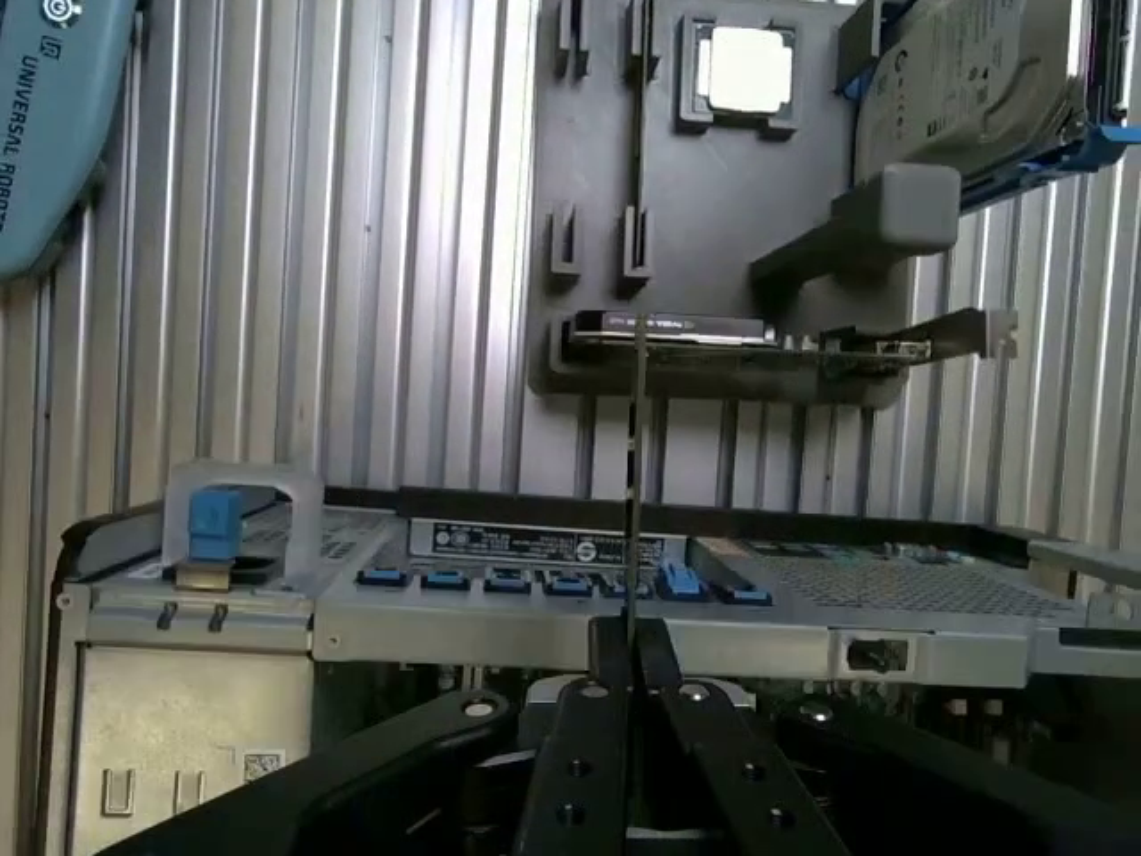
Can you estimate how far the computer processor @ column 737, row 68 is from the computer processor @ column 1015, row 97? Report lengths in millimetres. 141
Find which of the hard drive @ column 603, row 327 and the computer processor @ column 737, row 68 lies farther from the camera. computer processor
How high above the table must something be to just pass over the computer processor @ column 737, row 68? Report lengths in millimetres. 24
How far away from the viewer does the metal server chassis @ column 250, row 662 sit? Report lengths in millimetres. 206
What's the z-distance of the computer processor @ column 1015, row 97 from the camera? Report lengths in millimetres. 261
